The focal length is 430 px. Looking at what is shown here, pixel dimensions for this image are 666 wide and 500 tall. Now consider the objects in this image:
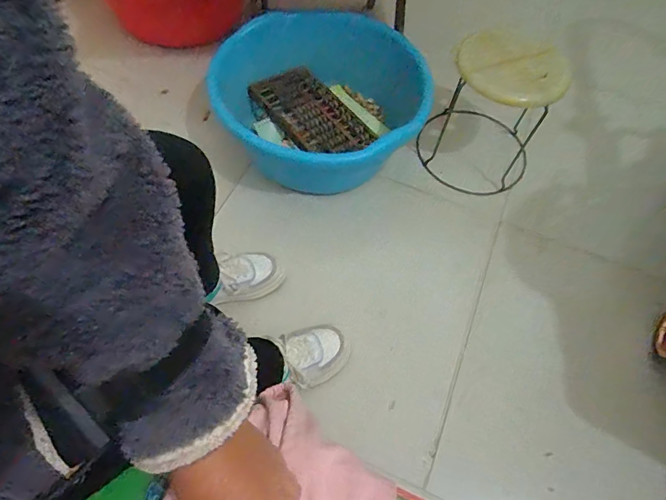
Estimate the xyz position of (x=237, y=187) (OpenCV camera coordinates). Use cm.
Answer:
(-23.0, -15.2, 103.3)

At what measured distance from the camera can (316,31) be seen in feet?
3.457

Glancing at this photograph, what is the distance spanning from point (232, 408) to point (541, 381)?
0.775 meters

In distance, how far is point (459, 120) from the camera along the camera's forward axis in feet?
3.692

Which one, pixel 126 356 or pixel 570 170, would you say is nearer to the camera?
pixel 126 356

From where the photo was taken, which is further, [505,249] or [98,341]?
[505,249]

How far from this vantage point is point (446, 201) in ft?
3.377

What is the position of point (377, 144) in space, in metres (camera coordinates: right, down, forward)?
(0.088, -0.209, 0.846)

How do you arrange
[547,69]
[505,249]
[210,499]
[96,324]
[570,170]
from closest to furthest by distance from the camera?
[96,324], [210,499], [547,69], [505,249], [570,170]

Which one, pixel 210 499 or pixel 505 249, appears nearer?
pixel 210 499

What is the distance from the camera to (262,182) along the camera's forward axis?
1.017m

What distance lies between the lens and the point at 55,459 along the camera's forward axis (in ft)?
0.906

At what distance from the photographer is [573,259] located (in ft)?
3.398

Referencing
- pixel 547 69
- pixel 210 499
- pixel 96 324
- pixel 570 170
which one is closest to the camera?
pixel 96 324

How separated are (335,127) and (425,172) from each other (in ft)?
0.822

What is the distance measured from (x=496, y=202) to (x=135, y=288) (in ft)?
3.089

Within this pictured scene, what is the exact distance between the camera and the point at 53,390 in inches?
10.22

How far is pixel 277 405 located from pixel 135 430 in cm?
17.6

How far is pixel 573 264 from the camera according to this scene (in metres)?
1.031

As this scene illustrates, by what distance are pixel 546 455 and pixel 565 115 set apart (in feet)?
2.741

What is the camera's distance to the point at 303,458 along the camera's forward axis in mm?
378

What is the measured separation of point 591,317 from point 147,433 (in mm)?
1007

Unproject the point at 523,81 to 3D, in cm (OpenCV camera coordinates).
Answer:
(38.6, -34.3, 86.5)
